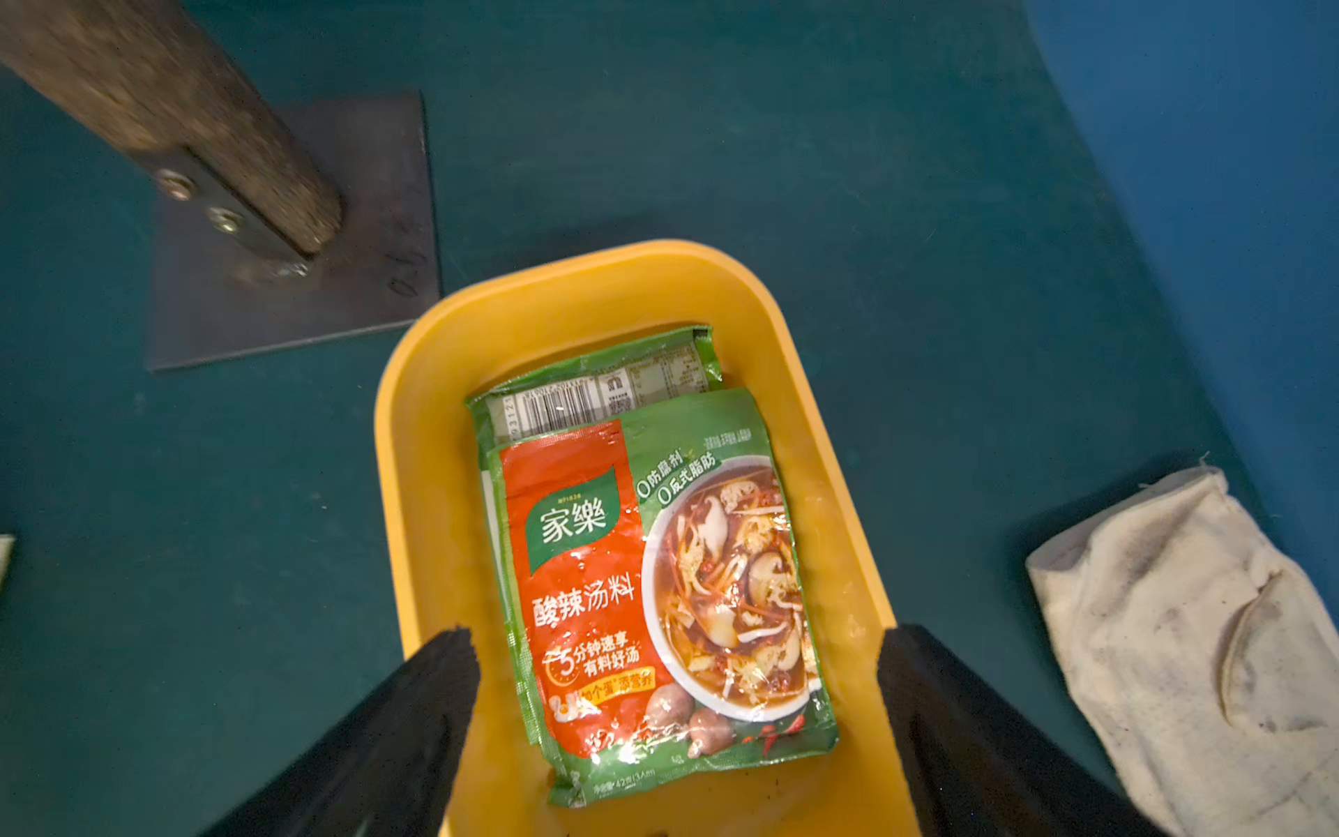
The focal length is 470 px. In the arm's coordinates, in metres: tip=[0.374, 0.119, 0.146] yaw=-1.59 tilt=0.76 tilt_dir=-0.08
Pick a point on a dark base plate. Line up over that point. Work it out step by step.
Dark base plate: at (225, 309)
Spot straight below the gripper: (656, 603)
Gap right in the image ~ -0.230 m
Gap up in the image ~ 0.129 m
Image right, in the arm's axes = (cos(yaw), sin(yaw)) = (cos(-1.59), sin(-1.59)) = (-0.019, -1.000)
Image up, in the arm's axes = (-sin(yaw), cos(yaw)) = (1.000, -0.019)
Move = gap right * image right + gap up * image up = -0.230 * (-0.019, -1.000) + 0.129 * (1.000, -0.019) = (0.133, 0.228) m
New position = tip + move = (0.374, 0.119) + (0.133, 0.228) = (0.507, 0.347) m
Distance to move = sqrt(0.133**2 + 0.228**2) = 0.264 m
Lined up before moving (within 0.02 m)? 0.264 >= 0.02, so no
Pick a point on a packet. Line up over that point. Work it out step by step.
Packet: at (657, 626)
Spot straight below the gripper: (656, 603)
Gap right in the image ~ 0.000 m
Gap up in the image ~ -0.008 m
Image right, in the arm's axes = (cos(yaw), sin(yaw)) = (cos(-1.59), sin(-1.59)) = (-0.019, -1.000)
Image up, in the arm's axes = (-sin(yaw), cos(yaw)) = (1.000, -0.019)
Move = gap right * image right + gap up * image up = 0.000 * (-0.019, -1.000) + (-0.008) * (1.000, -0.019) = (-0.008, 0.000) m
New position = tip + move = (0.374, 0.119) + (-0.008, 0.000) = (0.366, 0.119) m
Distance to move = sqrt((-0.008)**2 + 0.000**2) = 0.008 m
Lined up before moving (within 0.02 m)? 0.008 < 0.02, so yes
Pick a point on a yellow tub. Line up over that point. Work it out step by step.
Yellow tub: at (518, 321)
Spot straight below the gripper: (656, 603)
Gap right in the image ~ -0.064 m
Gap up in the image ~ 0.108 m
Image right, in the arm's axes = (cos(yaw), sin(yaw)) = (cos(-1.59), sin(-1.59)) = (-0.019, -1.000)
Image up, in the arm's axes = (-sin(yaw), cos(yaw)) = (1.000, -0.019)
Move = gap right * image right + gap up * image up = -0.064 * (-0.019, -1.000) + 0.108 * (1.000, -0.019) = (0.109, 0.062) m
New position = tip + move = (0.374, 0.119) + (0.109, 0.062) = (0.483, 0.181) m
Distance to move = sqrt(0.109**2 + 0.062**2) = 0.125 m
Lined up before moving (within 0.02 m)? 0.125 >= 0.02, so no
